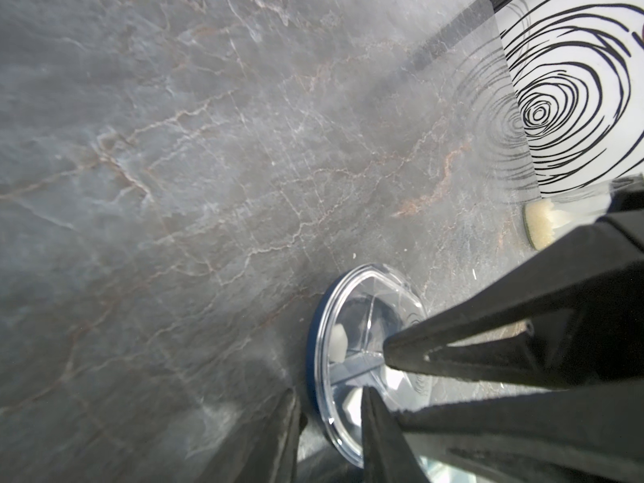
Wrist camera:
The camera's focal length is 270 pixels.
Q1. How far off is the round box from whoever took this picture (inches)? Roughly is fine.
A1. around 5 inches

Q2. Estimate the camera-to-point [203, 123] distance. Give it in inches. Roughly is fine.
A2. around 4 inches

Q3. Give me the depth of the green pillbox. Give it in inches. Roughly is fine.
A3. not in this picture

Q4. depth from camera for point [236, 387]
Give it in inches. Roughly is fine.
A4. around 4 inches

